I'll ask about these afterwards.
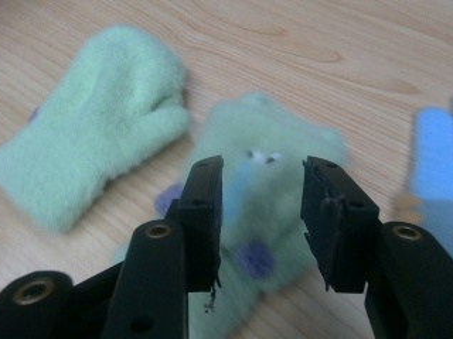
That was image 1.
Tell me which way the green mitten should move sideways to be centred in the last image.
right
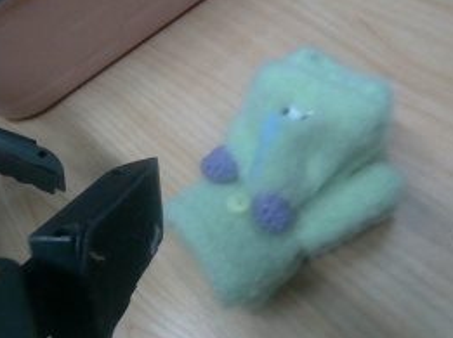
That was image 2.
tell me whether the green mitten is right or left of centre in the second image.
right
